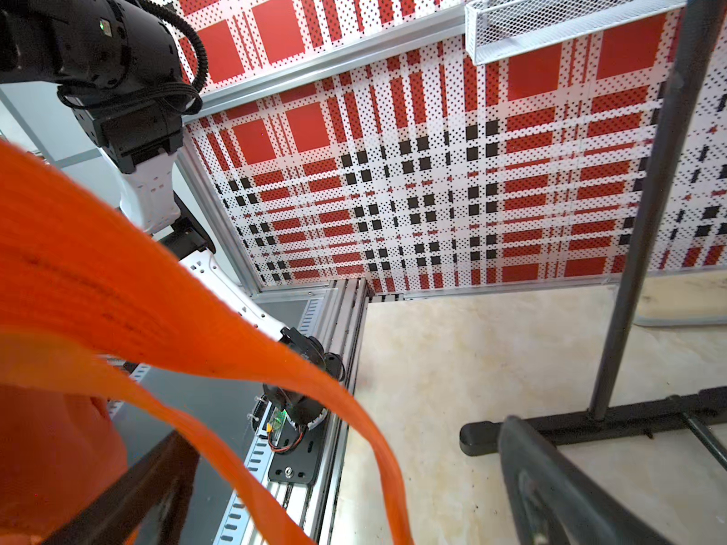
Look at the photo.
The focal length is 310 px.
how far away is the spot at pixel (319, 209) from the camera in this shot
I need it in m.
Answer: 0.630 m
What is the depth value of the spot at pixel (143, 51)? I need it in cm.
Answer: 18.7 cm
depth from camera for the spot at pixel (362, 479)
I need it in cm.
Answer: 40.7 cm
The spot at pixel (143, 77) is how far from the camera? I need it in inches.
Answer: 7.8 in
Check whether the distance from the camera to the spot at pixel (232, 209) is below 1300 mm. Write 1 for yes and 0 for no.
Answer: 1
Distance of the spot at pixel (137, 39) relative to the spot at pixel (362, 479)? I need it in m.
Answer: 0.474 m
